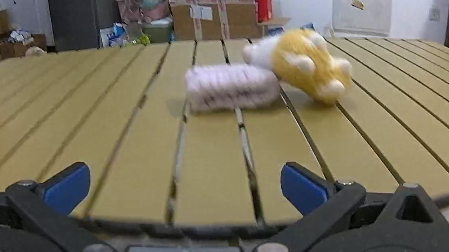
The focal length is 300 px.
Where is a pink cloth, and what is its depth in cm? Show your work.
Pixel: (224, 86)
Opposite edges: (186, 89), (278, 84)
Size in pixels = sqrt((278 - 186)^2 + (89 - 84)^2) = 92 px
Actual size: about 9.9 cm
Depth = focal length * actual size / size in pixels = 300 * 9.9 / 92 = 32.3 cm
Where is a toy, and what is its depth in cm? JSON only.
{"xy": [298, 56], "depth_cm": 28.3}
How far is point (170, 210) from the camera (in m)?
0.192
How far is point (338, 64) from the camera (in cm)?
29.8
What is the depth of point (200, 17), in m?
1.656
